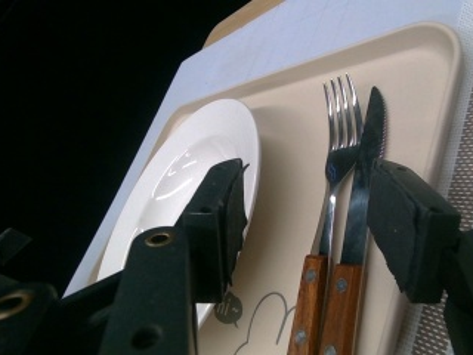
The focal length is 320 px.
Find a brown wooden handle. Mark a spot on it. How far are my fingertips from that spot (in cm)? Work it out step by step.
Where the fingertips would meet: pixel (307, 196), depth ≈ 11.2 cm
Brown wooden handle: pixel (309, 306), depth ≈ 14.4 cm
Ahead = object depth − fingertip depth = 14.4 − 11.2 = 3.2 cm
Right of the fingertips ≈ 0.4 cm
Down from the fingertips ≈ 5.2 cm
Distance = √(ahead² + right² + down²) = √(3.2² + 0.4² + 5.2²) = 6.1 cm
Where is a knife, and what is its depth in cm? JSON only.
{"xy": [337, 332], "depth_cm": 13.0}
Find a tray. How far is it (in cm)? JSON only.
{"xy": [405, 62], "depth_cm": 17.9}
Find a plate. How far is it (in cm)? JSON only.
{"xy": [213, 136], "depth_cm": 26.3}
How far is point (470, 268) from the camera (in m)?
0.062
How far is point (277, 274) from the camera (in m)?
0.181
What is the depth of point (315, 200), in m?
0.184
